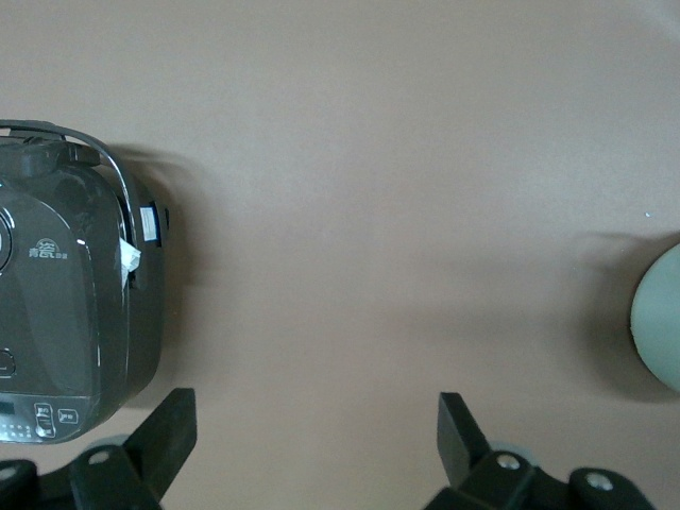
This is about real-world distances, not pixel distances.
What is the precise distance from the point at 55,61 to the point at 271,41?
1.067 feet

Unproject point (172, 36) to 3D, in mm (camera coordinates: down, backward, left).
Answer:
(-326, -597, 249)

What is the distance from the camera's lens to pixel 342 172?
610 millimetres

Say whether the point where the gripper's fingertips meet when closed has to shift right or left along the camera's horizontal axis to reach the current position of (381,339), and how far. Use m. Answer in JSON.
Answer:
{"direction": "right", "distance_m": 0.070}

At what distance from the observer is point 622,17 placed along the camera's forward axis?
566 mm

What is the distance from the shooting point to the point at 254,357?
653 mm

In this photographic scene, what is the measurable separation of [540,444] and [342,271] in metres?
0.419

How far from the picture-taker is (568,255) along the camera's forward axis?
611 millimetres

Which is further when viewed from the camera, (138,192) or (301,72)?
(301,72)

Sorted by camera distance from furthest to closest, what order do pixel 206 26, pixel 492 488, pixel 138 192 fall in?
1. pixel 206 26
2. pixel 138 192
3. pixel 492 488

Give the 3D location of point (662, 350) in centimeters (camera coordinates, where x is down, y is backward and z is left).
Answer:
(12.2, -55.1, -43.1)

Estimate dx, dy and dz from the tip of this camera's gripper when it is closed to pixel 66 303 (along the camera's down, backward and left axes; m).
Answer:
(-0.014, -0.283, 0.293)

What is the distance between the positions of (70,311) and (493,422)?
23.93 inches

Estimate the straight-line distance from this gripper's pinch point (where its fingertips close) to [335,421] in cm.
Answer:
53.4

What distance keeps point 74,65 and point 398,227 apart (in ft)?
1.773

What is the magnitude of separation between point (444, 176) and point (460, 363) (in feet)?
0.944

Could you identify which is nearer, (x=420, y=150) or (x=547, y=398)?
(x=420, y=150)

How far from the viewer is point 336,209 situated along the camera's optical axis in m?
0.617

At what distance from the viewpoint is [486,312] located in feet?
2.059

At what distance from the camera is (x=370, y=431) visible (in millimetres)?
660

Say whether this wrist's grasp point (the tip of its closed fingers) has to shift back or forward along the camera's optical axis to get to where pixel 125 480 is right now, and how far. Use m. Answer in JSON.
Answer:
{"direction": "back", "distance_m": 0.076}

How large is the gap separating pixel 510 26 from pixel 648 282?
1.344ft

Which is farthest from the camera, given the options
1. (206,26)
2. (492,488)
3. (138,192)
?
(206,26)

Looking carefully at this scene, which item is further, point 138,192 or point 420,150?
point 420,150

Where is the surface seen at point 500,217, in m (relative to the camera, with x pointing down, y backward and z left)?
(-0.063, -0.608, -0.233)

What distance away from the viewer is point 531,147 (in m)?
0.594

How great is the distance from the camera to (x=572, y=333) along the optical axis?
0.625 m
